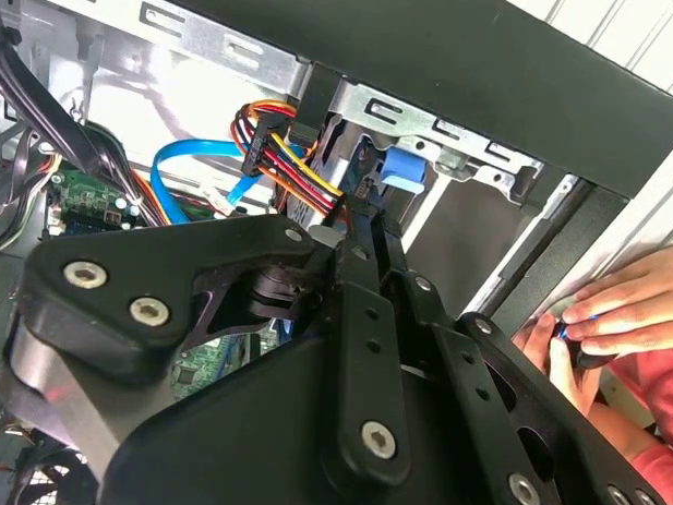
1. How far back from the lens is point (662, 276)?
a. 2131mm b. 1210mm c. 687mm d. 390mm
d
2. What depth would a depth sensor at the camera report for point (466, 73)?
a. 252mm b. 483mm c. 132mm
c
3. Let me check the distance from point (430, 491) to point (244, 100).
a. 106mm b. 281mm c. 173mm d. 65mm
b
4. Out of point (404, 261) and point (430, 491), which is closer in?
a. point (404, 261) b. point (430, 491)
b
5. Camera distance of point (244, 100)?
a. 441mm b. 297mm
b
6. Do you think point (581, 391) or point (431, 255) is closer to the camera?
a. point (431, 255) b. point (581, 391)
a
